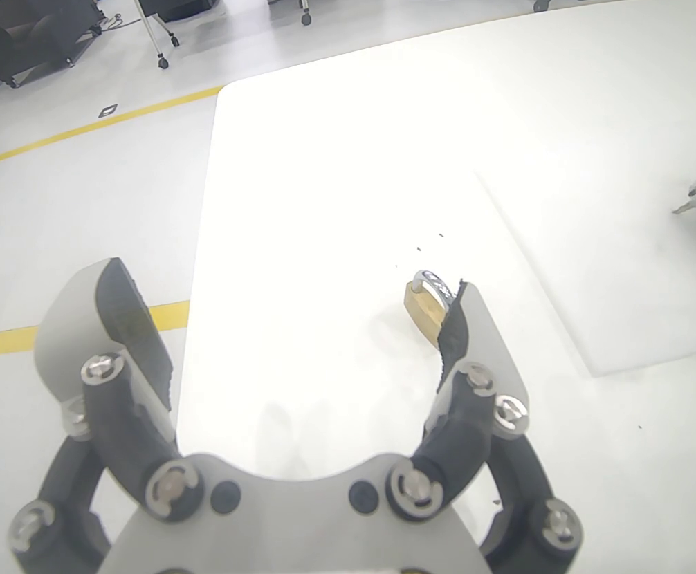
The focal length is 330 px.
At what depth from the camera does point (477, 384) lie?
93 mm

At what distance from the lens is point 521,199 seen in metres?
0.300

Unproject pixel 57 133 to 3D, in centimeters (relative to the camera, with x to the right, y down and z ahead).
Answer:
(-187.5, -99.6, 180.2)

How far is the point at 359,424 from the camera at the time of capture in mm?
227

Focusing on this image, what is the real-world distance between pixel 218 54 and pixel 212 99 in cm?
60.7

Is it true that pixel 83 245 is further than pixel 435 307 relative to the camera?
Yes

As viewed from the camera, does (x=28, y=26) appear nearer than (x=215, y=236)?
No

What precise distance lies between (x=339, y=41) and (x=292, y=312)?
2.212m

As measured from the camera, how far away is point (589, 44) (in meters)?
0.405

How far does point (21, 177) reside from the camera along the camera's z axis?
1.605 m

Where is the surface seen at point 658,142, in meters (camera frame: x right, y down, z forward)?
(0.288, -0.134, 0.316)

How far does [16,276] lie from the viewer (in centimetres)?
121.3

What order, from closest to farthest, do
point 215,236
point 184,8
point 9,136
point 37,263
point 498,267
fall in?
point 498,267 < point 215,236 < point 37,263 < point 9,136 < point 184,8

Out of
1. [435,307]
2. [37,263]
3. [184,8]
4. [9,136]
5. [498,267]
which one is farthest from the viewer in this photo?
[184,8]

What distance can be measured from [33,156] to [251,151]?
234.7cm

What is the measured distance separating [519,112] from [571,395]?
287 millimetres

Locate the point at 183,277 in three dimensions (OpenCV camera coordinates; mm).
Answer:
(-582, -32, 1112)

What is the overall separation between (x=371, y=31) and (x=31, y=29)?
8.982 ft

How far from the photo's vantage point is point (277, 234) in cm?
31.0

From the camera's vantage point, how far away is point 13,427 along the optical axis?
0.897m

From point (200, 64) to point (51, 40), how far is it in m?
1.558

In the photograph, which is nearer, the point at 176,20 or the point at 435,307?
the point at 435,307

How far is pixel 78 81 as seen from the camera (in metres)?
2.178
